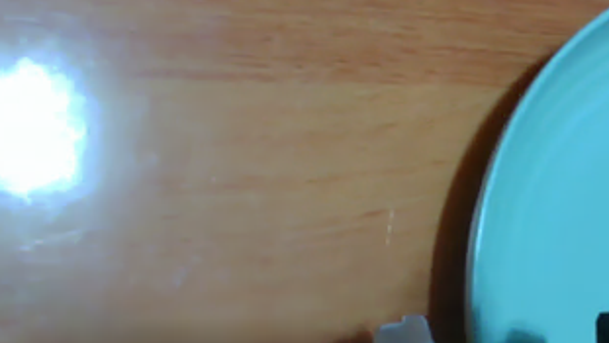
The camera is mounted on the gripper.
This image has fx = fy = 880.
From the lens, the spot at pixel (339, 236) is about 249 mm away.
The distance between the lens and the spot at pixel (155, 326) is 232 mm.
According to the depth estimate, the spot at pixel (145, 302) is 232 mm from the camera.
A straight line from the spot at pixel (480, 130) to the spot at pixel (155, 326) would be 110 mm long.
